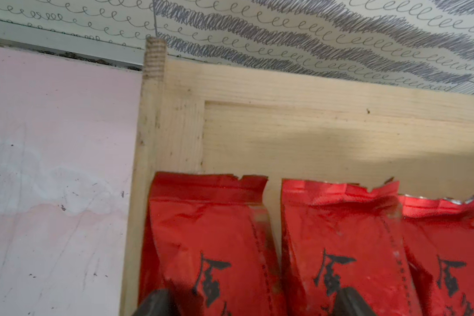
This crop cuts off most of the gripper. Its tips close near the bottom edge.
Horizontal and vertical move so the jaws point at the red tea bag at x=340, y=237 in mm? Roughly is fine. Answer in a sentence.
I'd say 33 millimeters to the right and 9 millimeters up.
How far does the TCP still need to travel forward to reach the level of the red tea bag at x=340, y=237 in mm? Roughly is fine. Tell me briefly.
Roughly 19 millimeters.
